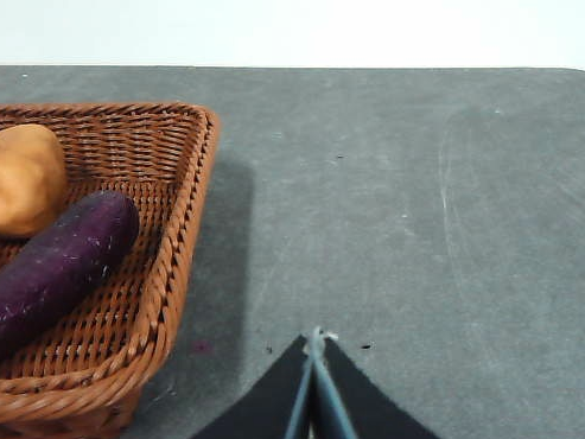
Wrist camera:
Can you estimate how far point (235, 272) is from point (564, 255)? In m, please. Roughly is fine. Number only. 0.22
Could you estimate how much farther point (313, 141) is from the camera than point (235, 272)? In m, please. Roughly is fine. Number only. 0.18
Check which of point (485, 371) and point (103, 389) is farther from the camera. point (485, 371)
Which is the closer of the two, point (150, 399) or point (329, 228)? point (150, 399)
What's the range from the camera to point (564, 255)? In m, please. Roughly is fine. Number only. 0.36
